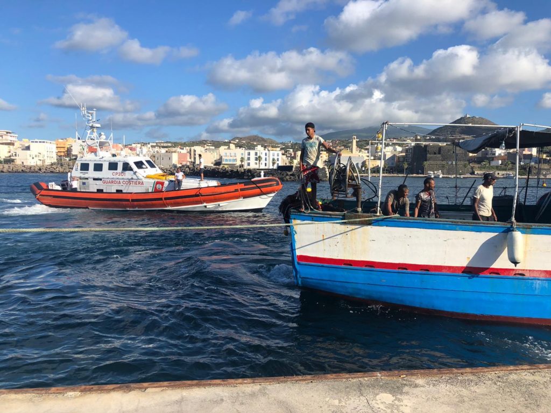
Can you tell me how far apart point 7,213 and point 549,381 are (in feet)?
84.8

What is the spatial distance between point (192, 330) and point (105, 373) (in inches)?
63.3

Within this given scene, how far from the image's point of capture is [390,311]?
719cm

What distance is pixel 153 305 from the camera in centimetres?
757

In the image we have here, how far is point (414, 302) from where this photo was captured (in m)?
6.96

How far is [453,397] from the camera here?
12.0 ft

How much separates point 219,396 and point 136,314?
13.2ft

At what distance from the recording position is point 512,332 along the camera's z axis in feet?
21.2

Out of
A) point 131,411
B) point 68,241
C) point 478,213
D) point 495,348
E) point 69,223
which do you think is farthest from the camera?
point 69,223

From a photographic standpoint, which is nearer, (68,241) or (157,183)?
(68,241)

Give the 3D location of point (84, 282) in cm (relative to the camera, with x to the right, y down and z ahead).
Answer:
(-447, 178, 911)

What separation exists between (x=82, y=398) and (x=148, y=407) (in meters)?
0.66

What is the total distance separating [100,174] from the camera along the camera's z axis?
72.2ft

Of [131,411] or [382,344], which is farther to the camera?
[382,344]

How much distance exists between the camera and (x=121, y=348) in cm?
576

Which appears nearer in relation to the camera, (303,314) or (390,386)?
(390,386)

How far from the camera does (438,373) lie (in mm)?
4074

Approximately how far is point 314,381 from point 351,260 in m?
3.39

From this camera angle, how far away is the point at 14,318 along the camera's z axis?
6965 millimetres

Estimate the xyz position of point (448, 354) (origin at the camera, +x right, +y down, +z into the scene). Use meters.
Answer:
(2.56, 2.18, 5.76)

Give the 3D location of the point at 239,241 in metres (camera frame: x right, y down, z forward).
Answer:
(-1.31, 1.27, 14.30)

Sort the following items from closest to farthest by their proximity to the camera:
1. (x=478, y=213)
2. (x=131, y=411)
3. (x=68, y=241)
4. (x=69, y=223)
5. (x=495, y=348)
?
(x=131, y=411), (x=495, y=348), (x=478, y=213), (x=68, y=241), (x=69, y=223)

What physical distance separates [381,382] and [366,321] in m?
3.09
